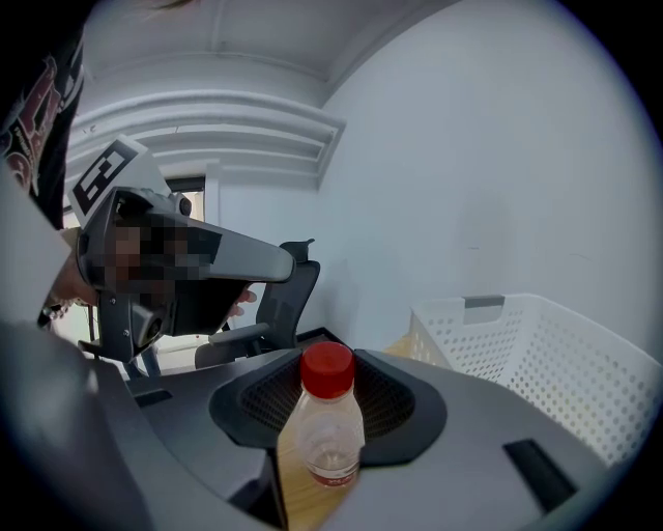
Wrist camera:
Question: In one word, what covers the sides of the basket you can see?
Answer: Holes

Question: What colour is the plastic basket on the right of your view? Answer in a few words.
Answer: It is white.

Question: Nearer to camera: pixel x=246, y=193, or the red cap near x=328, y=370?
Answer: the red cap near x=328, y=370

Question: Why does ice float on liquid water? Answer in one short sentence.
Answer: Ice floats because it is less dense than liquid water.

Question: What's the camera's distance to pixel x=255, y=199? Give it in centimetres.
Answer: 120.3 cm

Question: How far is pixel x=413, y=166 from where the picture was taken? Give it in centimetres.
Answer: 65.4 cm

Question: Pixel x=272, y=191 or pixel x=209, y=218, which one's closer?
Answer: pixel x=209, y=218

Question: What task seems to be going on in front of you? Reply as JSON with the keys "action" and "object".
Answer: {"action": "grasping or handling", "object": "bottle"}

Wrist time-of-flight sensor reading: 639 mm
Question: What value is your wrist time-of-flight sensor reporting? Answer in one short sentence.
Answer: The wrist time-of-flight sensor is reporting 639 mm.

